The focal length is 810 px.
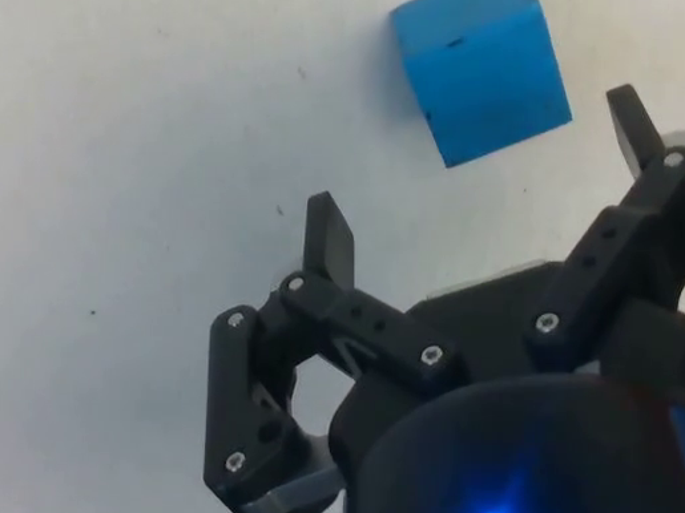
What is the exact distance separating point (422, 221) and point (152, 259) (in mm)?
133

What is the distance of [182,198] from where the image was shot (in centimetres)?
37.5

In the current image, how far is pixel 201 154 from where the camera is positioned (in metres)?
0.361

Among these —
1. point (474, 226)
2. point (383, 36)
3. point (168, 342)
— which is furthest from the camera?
point (168, 342)

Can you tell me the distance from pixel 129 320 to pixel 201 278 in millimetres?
48

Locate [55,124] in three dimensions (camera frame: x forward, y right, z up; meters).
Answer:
(0.351, -0.123, 0.057)

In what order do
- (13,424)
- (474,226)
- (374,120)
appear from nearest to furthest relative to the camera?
(374,120) → (474,226) → (13,424)

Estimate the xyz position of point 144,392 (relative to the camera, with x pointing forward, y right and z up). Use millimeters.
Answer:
(454, -111, -76)

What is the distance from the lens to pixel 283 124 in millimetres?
353

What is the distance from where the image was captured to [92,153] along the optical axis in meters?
0.360

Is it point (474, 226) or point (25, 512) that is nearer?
point (474, 226)

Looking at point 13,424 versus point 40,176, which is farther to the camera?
point 13,424

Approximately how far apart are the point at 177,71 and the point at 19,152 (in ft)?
0.270

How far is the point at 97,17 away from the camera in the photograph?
323mm

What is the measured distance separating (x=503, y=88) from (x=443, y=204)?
0.327ft

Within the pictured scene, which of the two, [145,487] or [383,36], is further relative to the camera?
[145,487]

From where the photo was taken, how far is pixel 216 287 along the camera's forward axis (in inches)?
16.09

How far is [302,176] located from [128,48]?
91mm

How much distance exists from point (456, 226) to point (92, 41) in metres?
0.181

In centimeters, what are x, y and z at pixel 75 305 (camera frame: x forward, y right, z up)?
(41.4, -13.5, -2.5)

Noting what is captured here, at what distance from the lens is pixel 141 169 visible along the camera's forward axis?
36.5cm

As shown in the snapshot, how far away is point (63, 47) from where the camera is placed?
330 mm

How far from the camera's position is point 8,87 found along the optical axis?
340 millimetres
